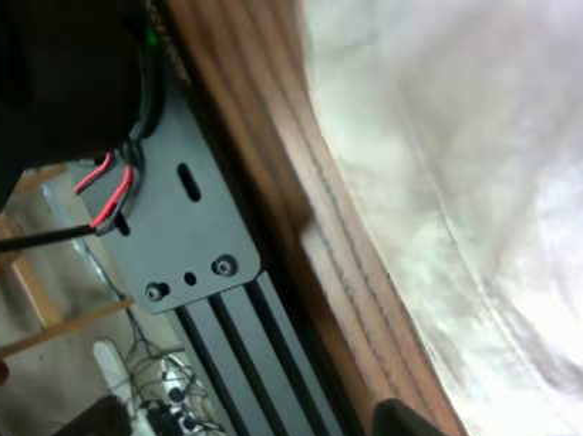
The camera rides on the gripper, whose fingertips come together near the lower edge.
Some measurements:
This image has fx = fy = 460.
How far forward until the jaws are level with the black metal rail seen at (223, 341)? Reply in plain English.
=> The along-axis distance from the fingertips to the black metal rail seen at (223, 341) works out to 4.2 in.
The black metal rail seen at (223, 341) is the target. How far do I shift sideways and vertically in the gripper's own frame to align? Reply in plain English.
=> The alignment correction needed for the black metal rail seen at (223, 341) in the gripper frame is 0.5 in to the left and 2.1 in down.
